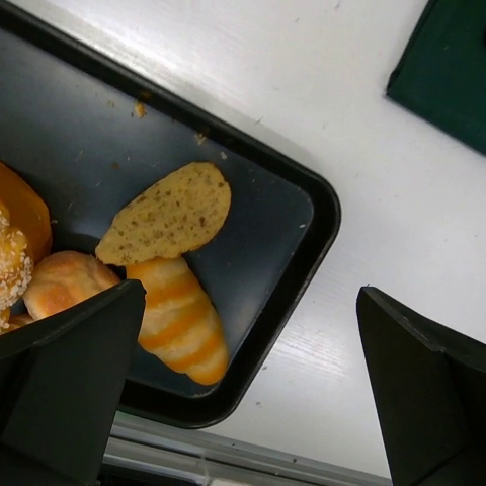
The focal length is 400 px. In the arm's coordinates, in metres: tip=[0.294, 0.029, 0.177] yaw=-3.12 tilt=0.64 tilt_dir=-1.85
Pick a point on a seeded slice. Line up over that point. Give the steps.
Seeded slice: pixel (179, 213)
Going straight down, the gripper lands at: (216, 221)
Gap right in the image ≈ -0.024 m
Gap up in the image ≈ 0.005 m
Image right, in the arm's axes = (cos(yaw), sin(yaw)) = (cos(-3.12), sin(-3.12)) = (-1.000, -0.022)
Image up, in the arm's axes = (-sin(yaw), cos(yaw)) = (0.022, -1.000)
Move = gap right · image right + gap up · image up = -0.024 · (-1.000, -0.022) + 0.005 · (0.022, -1.000) = (0.024, -0.004) m
Target = tip + move = (0.294, 0.029) + (0.024, -0.004) = (0.318, 0.025) m
Distance to move = √(0.024² + (-0.004)²) = 0.024 m
Lined up to begin with (within 0.02 m)? 0.024 ≥ 0.02, so no
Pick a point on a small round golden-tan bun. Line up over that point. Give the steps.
Small round golden-tan bun: pixel (67, 277)
Going straight down, the gripper lands at: (216, 221)
Gap right in the image ≈ -0.099 m
Gap up in the image ≈ -0.035 m
Image right, in the arm's axes = (cos(yaw), sin(yaw)) = (cos(-3.12), sin(-3.12)) = (-1.000, -0.022)
Image up, in the arm's axes = (-sin(yaw), cos(yaw)) = (0.022, -1.000)
Move = gap right · image right + gap up · image up = -0.099 · (-1.000, -0.022) + (-0.035) · (0.022, -1.000) = (0.098, 0.037) m
Target = tip + move = (0.294, 0.029) + (0.098, 0.037) = (0.392, 0.066) m
Distance to move = √(0.098² + 0.037²) = 0.105 m
Lined up to begin with (within 0.02 m)? 0.105 ≥ 0.02, so no
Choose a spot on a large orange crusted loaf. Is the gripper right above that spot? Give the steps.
Large orange crusted loaf: pixel (181, 331)
Going straight down, the gripper lands at: (216, 221)
Gap right in the image ≈ -0.027 m
Gap up in the image ≈ -0.083 m
Image right, in the arm's axes = (cos(yaw), sin(yaw)) = (cos(-3.12), sin(-3.12)) = (-1.000, -0.022)
Image up, in the arm's axes = (-sin(yaw), cos(yaw)) = (0.022, -1.000)
Move = gap right · image right + gap up · image up = -0.027 · (-1.000, -0.022) + (-0.083) · (0.022, -1.000) = (0.025, 0.084) m
Target = tip + move = (0.294, 0.029) + (0.025, 0.084) = (0.319, 0.113) m
Distance to move = √(0.025² + 0.084²) = 0.088 m
Lined up (within 0.02 m)? 0.088 ≥ 0.02, so no
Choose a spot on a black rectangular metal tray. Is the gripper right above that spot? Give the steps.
Black rectangular metal tray: pixel (31, 96)
Going straight down, the gripper lands at: (216, 221)
Gap right in the image ≈ -0.115 m
Gap up in the image ≈ 0.080 m
Image right, in the arm's axes = (cos(yaw), sin(yaw)) = (cos(-3.12), sin(-3.12)) = (-1.000, -0.022)
Image up, in the arm's axes = (-sin(yaw), cos(yaw)) = (0.022, -1.000)
Move = gap right · image right + gap up · image up = -0.115 · (-1.000, -0.022) + 0.080 · (0.022, -1.000) = (0.117, -0.077) m
Target = tip + move = (0.294, 0.029) + (0.117, -0.077) = (0.411, -0.048) m
Distance to move = √(0.117² + (-0.077)²) = 0.140 m
Lined up (within 0.02 m)? 0.140 ≥ 0.02, so no
